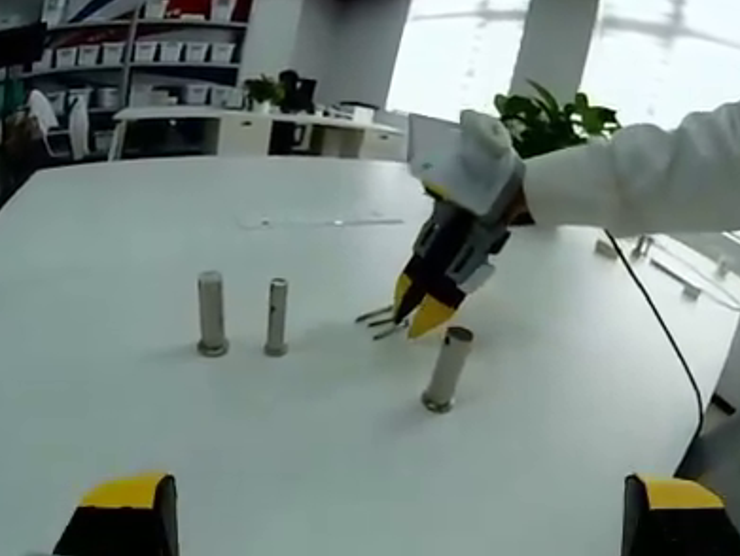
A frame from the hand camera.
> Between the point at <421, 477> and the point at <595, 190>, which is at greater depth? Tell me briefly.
The point at <595, 190> is the more distant one.
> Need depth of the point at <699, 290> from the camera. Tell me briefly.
The depth is 0.737 metres.
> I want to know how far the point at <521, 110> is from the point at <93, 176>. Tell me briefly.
It comes to 1.015 metres.
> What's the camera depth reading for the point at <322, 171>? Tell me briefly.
Depth: 1.029 metres.
